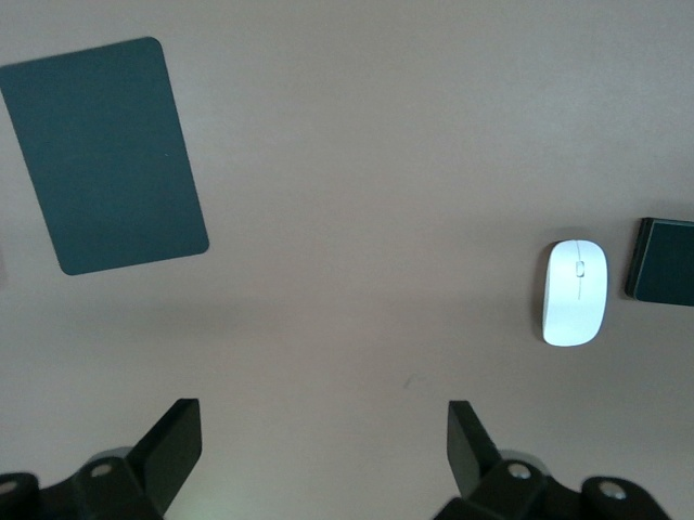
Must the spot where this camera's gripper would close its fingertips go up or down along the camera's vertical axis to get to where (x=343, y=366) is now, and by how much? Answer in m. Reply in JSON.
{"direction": "down", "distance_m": 0.050}

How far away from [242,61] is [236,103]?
0.038 meters

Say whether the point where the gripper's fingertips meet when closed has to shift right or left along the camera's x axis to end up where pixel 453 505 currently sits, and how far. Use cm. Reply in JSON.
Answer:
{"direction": "right", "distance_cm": 3.2}

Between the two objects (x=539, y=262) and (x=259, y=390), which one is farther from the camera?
(x=259, y=390)

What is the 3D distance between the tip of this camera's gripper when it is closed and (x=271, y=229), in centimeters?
29.0

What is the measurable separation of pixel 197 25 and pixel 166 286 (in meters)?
0.258

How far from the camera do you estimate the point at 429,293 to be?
44.1 centimetres

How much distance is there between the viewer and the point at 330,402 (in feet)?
1.546

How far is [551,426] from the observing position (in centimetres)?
47.4

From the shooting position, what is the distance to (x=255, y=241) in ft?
1.415

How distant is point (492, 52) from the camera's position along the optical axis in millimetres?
388

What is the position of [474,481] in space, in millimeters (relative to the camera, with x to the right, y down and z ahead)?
(35, 61, 117)

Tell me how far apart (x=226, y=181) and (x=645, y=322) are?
1.517 feet

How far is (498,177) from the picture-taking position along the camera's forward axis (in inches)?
16.27

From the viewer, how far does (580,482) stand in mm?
489

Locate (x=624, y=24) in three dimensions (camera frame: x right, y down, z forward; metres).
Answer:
(0.250, -0.220, 0.381)

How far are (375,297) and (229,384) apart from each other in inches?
7.54

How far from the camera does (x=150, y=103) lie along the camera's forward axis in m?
0.401

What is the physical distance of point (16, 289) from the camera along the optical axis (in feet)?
1.467

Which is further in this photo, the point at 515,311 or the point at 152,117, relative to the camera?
the point at 515,311

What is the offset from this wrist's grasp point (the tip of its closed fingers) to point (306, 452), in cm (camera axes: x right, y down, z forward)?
(-4.1, 15.6, 32.2)

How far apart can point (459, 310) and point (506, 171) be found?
14.9 centimetres

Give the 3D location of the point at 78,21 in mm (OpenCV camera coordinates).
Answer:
(-253, -227, 388)

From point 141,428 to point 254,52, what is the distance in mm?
428

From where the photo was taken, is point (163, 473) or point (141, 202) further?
point (141, 202)
